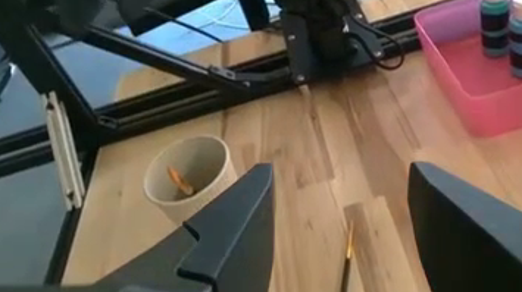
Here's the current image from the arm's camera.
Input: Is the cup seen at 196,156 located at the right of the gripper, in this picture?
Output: nope
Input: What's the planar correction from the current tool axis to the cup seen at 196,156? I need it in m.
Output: left by 0.12 metres, down by 0.16 metres
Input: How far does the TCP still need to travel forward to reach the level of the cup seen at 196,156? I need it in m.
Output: 0.32 metres
